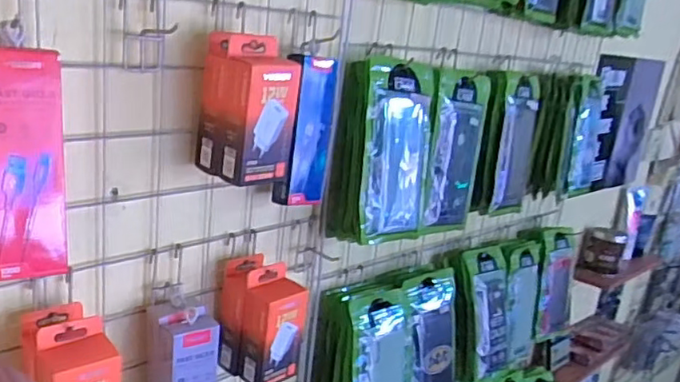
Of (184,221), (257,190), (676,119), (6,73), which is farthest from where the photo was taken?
(676,119)

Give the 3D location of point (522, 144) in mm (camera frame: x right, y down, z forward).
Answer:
(274, -69, 1001)

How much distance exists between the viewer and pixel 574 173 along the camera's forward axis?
1.157m

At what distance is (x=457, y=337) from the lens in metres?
0.951

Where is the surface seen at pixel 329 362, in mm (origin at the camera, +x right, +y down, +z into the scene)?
(-14, 221, 785)

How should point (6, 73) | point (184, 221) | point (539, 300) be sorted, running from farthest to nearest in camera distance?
point (539, 300), point (184, 221), point (6, 73)

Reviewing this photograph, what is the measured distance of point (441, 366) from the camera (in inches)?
35.60

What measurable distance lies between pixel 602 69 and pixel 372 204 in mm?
766

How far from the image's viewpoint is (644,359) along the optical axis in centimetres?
211.7

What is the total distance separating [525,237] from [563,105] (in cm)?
26.5

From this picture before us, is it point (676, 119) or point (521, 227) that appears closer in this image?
point (521, 227)

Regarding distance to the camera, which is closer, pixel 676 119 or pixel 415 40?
pixel 415 40

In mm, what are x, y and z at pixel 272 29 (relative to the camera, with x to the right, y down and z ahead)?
(-70, -160, 625)

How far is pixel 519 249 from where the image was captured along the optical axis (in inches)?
43.35

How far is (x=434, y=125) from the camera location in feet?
2.647

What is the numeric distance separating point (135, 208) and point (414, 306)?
18.21 inches

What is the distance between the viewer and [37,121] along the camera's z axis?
39.1 centimetres

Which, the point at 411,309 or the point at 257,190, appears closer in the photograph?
the point at 257,190

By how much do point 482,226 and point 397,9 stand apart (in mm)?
457

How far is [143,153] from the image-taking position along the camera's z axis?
21.43 inches

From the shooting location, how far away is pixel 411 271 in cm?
92.5

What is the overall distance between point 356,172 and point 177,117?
23.9 cm

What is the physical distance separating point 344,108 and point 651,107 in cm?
107.5
